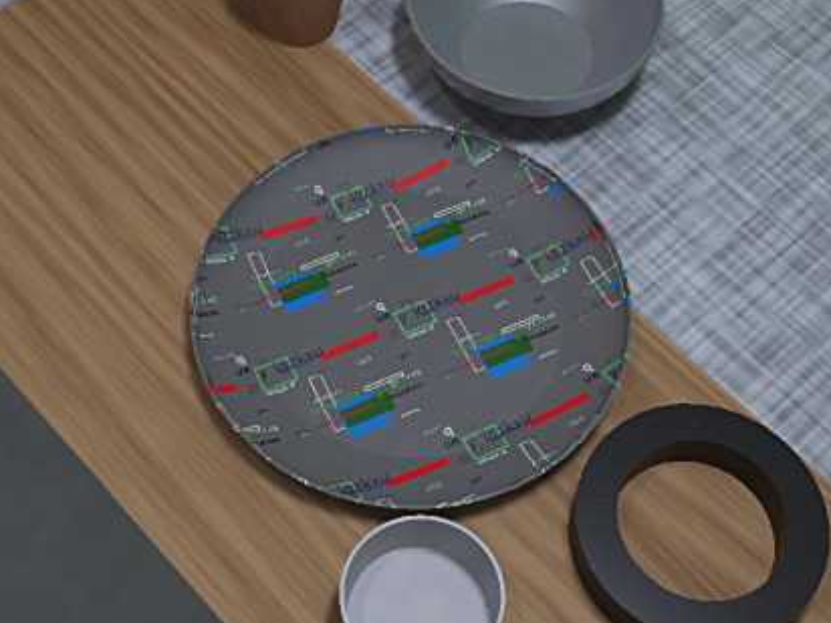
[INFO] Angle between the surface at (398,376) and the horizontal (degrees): 0
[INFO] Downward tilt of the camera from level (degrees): 60
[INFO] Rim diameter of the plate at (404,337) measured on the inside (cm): 21.1
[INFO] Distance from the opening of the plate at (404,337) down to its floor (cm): 1.5
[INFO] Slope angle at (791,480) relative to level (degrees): 0
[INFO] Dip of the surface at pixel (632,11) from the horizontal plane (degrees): 55
